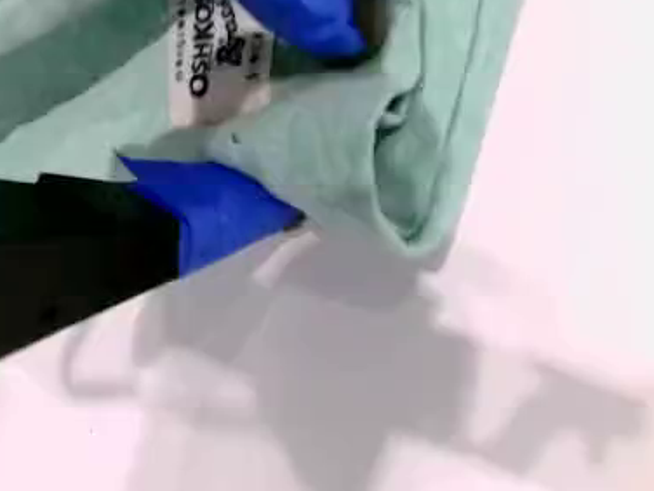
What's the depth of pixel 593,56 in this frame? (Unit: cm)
6.7

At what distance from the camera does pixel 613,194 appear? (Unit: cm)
6.7

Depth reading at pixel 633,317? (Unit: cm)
6.7

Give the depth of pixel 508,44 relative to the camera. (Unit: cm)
7.3

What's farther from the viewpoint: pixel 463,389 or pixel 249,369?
pixel 249,369

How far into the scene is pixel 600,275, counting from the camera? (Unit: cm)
6.9

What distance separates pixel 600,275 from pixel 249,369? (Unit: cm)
5.8

